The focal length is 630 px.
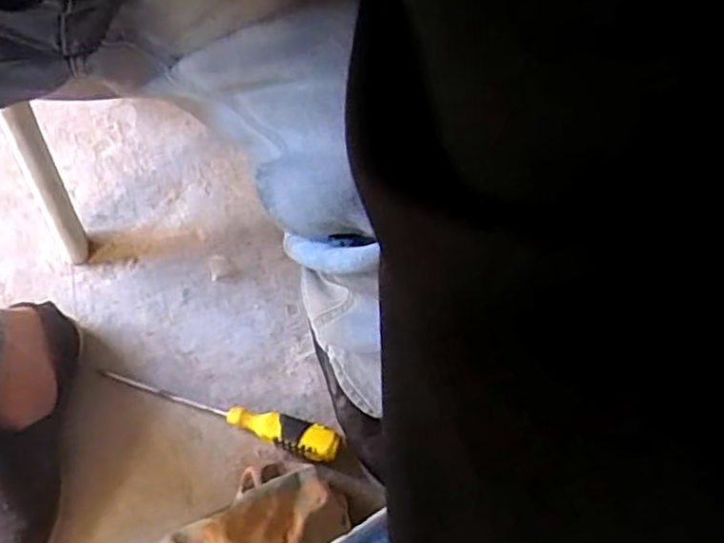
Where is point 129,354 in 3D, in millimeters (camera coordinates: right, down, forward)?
(-232, 83, 636)

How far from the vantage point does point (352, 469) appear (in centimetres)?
57.4

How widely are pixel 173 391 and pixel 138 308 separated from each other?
0.338ft

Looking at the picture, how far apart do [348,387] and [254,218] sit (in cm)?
25.9

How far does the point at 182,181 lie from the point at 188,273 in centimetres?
11.8

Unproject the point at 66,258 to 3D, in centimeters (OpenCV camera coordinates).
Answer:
(-31.7, -1.4, 68.4)

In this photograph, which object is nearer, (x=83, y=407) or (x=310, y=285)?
(x=310, y=285)

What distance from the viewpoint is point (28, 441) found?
1.752 ft

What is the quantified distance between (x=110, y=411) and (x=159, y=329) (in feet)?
0.296

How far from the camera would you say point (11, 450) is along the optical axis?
52.8 cm

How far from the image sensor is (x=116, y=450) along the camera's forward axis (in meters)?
0.586

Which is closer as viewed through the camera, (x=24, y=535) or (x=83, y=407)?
(x=24, y=535)

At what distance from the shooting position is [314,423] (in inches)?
22.42

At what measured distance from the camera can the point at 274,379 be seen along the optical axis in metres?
0.615

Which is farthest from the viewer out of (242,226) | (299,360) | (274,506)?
(242,226)

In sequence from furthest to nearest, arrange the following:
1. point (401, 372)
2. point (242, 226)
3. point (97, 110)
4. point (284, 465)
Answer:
point (97, 110) → point (242, 226) → point (284, 465) → point (401, 372)

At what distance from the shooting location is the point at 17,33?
1.252 ft

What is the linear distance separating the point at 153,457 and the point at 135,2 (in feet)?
1.293

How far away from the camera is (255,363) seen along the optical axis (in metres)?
0.624

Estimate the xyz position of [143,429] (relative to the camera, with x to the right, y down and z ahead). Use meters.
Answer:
(-0.202, 0.147, 0.592)

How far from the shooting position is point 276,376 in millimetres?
616

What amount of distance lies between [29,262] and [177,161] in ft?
0.629

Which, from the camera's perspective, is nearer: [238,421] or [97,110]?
[238,421]
